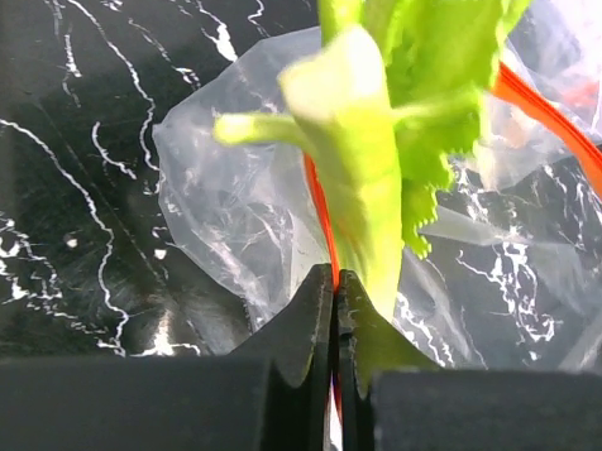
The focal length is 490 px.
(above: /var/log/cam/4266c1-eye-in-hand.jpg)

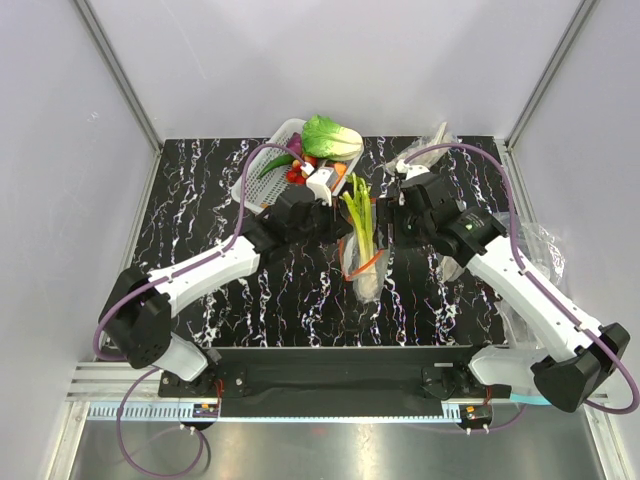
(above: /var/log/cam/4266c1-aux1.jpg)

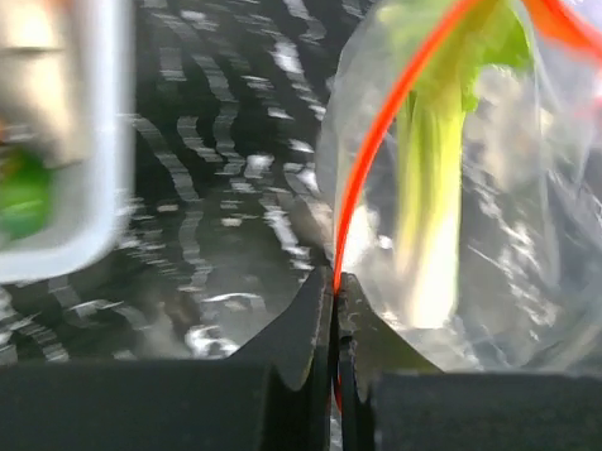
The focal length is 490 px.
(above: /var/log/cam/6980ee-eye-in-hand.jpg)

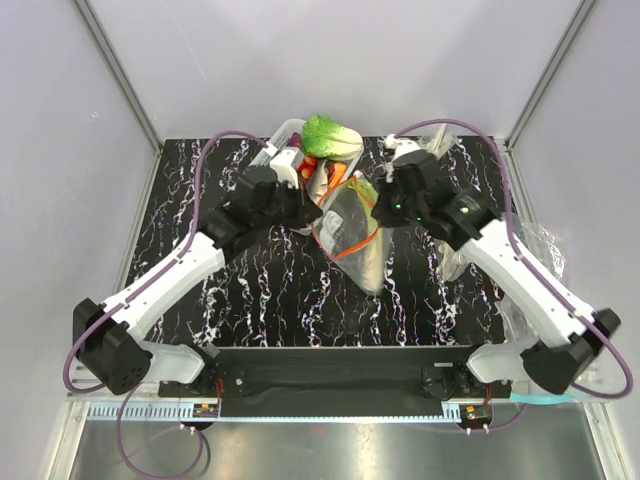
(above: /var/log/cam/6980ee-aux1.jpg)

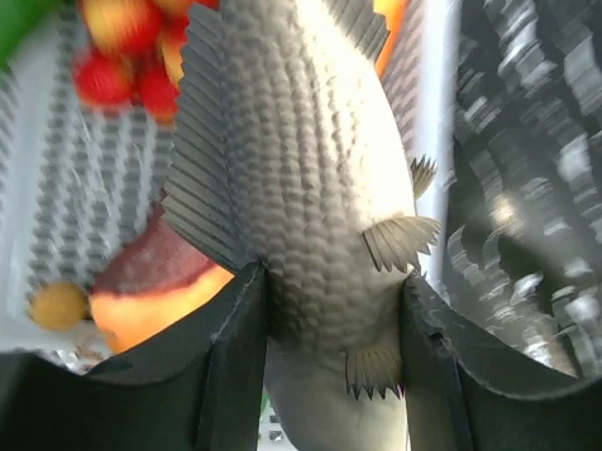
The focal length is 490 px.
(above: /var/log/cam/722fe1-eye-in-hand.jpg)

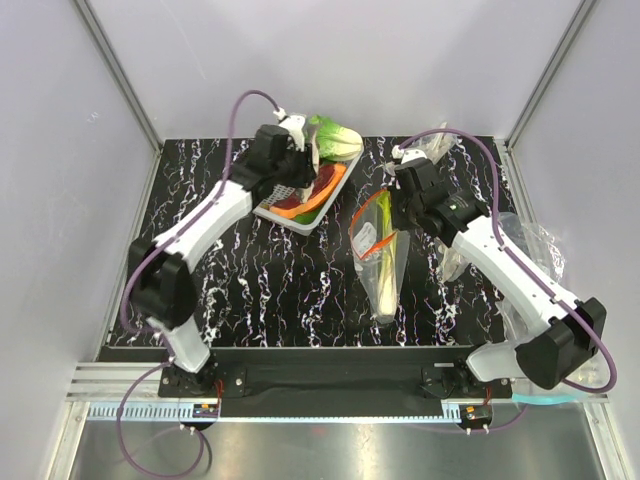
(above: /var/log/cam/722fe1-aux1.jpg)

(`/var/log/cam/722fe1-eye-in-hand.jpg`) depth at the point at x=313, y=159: 118 mm
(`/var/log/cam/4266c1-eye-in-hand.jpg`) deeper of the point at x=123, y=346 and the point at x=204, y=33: the point at x=204, y=33
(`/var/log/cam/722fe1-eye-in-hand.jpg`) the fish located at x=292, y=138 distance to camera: 118 mm
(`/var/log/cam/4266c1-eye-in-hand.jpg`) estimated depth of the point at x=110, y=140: 312 mm
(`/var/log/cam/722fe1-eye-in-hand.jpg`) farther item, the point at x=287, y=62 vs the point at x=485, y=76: the point at x=485, y=76
